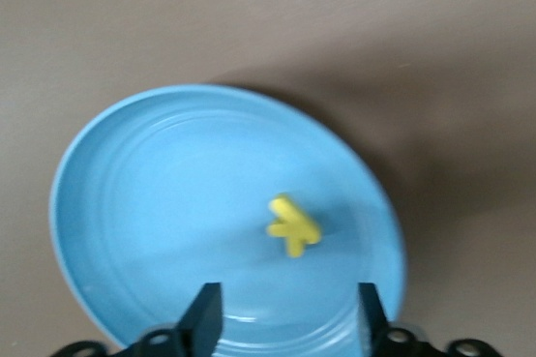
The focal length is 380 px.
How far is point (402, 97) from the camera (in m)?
0.184
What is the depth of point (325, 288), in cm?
21.7
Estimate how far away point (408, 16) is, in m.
0.172
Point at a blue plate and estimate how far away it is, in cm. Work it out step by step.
Position in the image: (166, 184)
Opposite edges: (64, 157), (393, 318)
Span in pixels = sqrt((393 - 64)^2 + (318 - 157)^2) = 366 px
Physical span ≈ 19.2 cm
Depth = focal length * physical span / span in pixels = 380 * 19.2 / 366 = 19.9 cm
